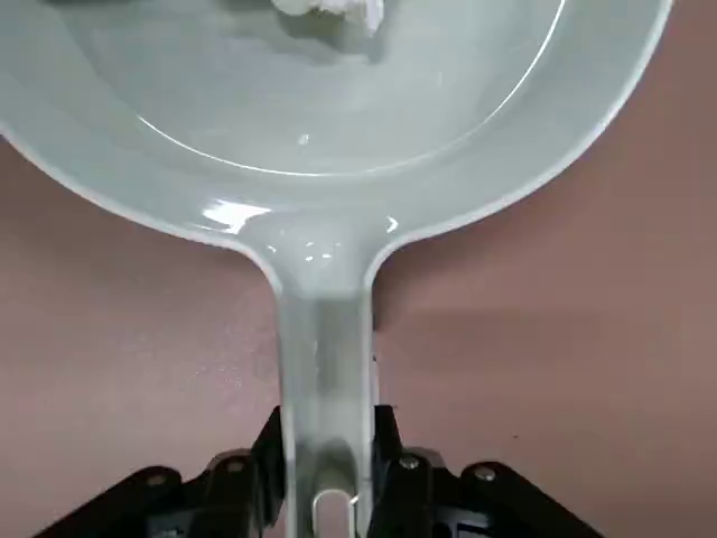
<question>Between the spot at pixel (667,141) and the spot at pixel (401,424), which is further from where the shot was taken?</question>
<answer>The spot at pixel (401,424).</answer>
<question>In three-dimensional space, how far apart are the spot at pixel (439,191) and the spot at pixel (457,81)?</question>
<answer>Approx. 58 millimeters.</answer>
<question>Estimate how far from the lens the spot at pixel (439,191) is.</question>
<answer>Approx. 157 millimeters.</answer>
